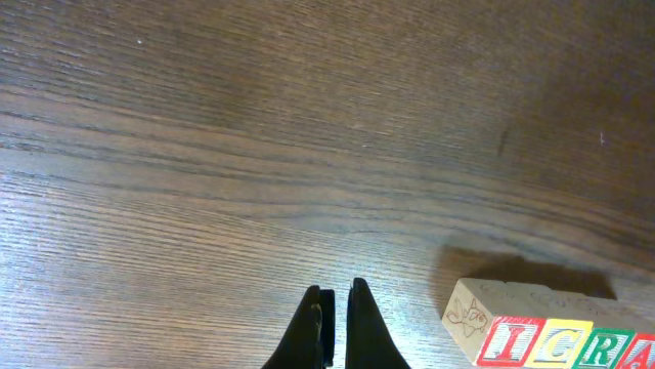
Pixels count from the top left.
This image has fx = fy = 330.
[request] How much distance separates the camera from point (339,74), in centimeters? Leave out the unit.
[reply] 13.1
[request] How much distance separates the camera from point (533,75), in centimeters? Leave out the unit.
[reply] 14.8
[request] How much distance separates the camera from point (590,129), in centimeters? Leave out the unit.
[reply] 16.3
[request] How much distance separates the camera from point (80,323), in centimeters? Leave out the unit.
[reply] 14.3
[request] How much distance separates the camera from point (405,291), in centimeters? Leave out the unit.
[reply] 17.2
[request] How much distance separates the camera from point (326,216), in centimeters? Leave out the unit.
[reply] 15.0
